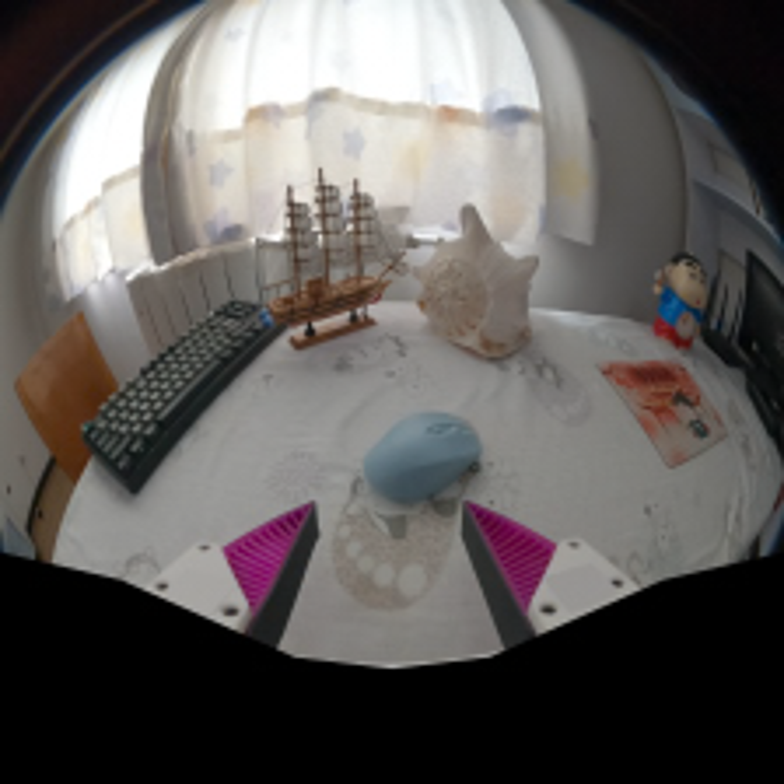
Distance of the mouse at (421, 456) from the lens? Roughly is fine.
23 cm.
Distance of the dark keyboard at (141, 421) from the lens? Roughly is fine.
23 cm.
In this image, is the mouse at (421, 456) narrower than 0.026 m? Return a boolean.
False
